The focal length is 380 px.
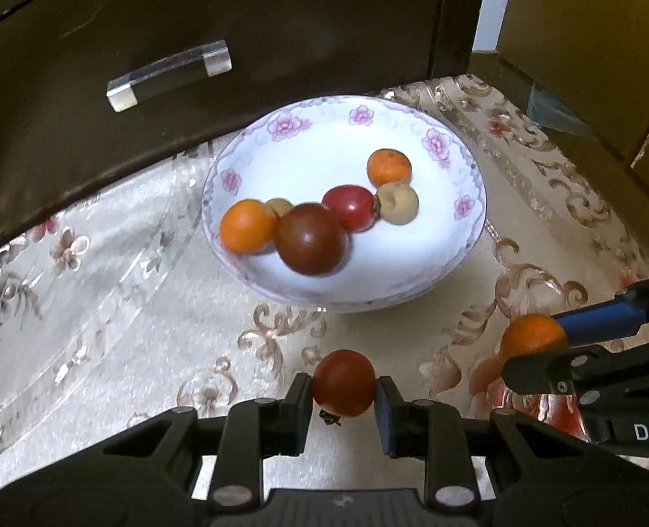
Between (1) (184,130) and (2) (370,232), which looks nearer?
(2) (370,232)

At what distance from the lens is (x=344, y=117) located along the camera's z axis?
0.925 ft

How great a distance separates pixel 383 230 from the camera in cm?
24.4

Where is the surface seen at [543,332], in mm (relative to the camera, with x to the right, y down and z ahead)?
(99, 30, 148)

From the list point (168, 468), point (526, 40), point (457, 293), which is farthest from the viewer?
point (526, 40)

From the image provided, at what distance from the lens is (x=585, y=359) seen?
0.11m

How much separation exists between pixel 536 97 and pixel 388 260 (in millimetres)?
764

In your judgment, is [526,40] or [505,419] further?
[526,40]

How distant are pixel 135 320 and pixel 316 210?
13.9 centimetres

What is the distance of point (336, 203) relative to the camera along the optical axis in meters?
0.23

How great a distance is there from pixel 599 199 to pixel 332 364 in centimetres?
27.4

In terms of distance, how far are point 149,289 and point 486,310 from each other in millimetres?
220

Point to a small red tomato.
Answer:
(343, 383)

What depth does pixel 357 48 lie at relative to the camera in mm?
277

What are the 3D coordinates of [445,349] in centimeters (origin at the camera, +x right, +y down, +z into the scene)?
(7.0, 4.9, 20.7)

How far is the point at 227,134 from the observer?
0.982ft

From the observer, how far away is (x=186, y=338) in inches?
8.66

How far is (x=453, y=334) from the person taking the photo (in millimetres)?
211
